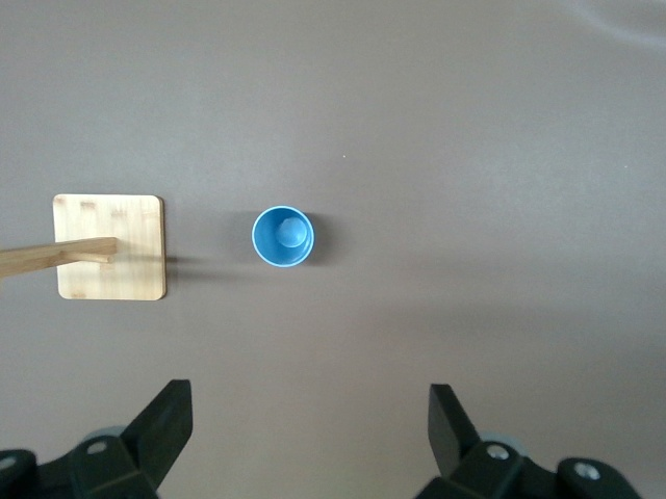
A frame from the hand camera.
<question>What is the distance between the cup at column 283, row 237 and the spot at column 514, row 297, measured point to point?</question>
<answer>My estimate is 375 mm.</answer>
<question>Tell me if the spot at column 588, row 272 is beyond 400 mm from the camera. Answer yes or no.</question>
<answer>yes</answer>
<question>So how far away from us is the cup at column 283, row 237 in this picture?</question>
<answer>619 mm.</answer>
